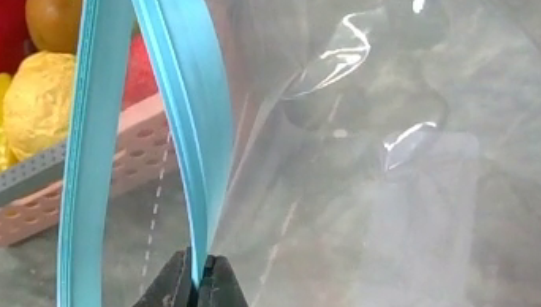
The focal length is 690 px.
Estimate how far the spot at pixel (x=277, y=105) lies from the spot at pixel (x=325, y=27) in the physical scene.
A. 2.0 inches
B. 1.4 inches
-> A
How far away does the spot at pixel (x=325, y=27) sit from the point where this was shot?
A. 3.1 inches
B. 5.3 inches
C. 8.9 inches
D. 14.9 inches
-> D
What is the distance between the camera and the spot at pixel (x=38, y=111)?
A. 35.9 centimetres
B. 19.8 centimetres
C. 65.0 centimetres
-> A
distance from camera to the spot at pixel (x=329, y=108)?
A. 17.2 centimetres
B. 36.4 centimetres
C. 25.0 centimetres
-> B
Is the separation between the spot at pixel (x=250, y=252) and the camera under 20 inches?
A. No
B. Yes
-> B
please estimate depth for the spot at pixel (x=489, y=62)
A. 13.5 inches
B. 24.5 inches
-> A
